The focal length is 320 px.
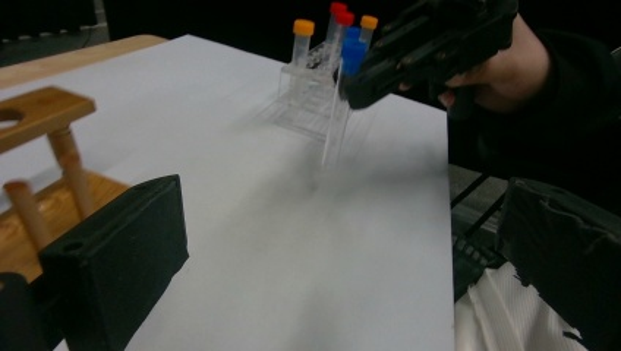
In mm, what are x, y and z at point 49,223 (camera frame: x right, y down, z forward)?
(-175, 31, 211)

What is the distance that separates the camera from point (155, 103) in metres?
0.390

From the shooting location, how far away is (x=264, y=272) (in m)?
0.228

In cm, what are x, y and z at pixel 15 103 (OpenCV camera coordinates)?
(-17.7, -4.4, 19.0)

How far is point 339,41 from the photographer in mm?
405

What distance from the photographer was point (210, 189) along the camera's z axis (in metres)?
0.286

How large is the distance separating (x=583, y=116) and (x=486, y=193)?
4.464ft

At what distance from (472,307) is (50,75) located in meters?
0.585

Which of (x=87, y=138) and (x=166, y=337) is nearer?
(x=166, y=337)

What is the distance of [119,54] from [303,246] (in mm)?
493

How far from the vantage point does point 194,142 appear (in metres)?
0.339

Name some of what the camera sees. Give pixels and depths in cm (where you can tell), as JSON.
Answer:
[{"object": "blue-capped tube", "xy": [340, 95], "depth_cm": 23.8}, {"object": "clear rack", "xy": [308, 94]}, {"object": "wooden rack", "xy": [72, 173], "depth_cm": 18.3}]

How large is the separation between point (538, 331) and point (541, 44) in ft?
0.738

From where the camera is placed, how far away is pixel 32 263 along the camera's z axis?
0.612 feet

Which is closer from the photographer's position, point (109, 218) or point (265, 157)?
point (109, 218)

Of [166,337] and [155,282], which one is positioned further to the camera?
[166,337]

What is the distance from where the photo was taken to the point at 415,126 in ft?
1.530

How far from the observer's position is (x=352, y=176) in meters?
0.341
